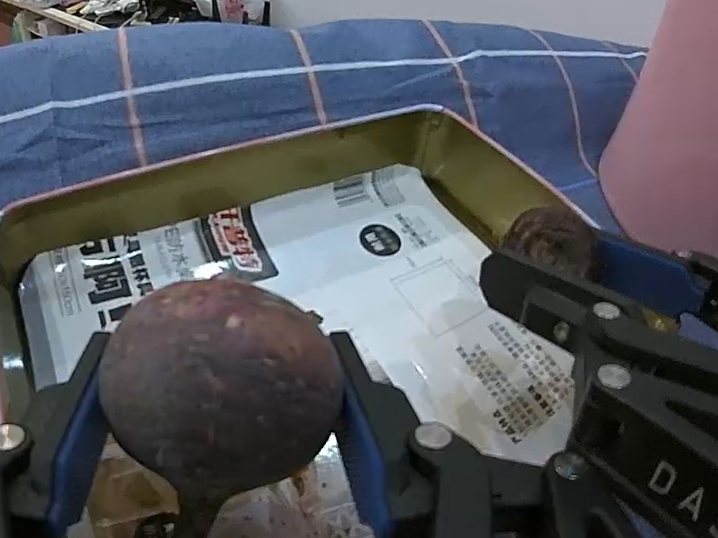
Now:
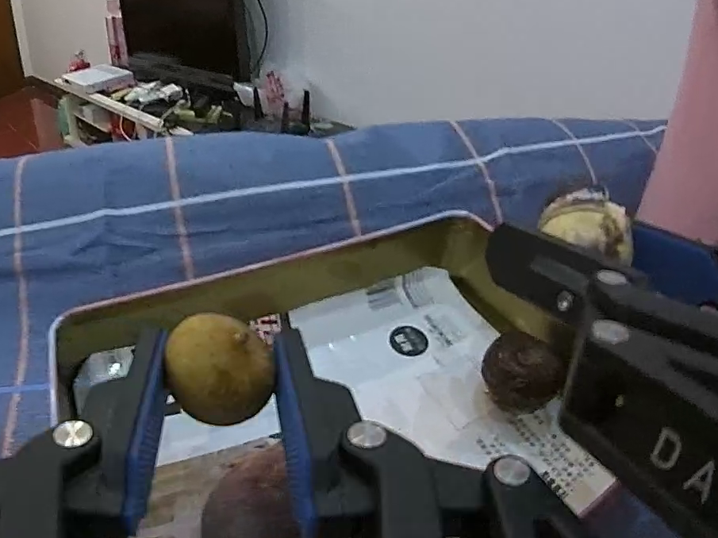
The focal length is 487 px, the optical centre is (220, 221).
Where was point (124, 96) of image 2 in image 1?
[79, 9]
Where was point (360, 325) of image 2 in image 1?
[327, 222]
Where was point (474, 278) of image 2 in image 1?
[448, 179]
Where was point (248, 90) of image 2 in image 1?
[207, 0]
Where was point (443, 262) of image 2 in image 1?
[414, 160]
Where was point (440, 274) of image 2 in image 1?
[412, 173]
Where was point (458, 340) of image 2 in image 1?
[432, 242]
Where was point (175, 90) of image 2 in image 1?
[132, 1]
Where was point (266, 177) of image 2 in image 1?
[225, 65]
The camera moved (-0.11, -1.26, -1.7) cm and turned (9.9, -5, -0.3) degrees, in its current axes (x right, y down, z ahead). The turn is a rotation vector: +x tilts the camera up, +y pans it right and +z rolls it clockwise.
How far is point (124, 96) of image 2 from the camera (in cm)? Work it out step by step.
Match in image 1: (79, 9)
Lens distortion: too large to triangulate
Depth ≈ 181.0 cm
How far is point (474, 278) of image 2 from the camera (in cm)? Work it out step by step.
Match in image 1: (448, 179)
Lens distortion: too large to triangulate
Depth ≈ 22.7 cm
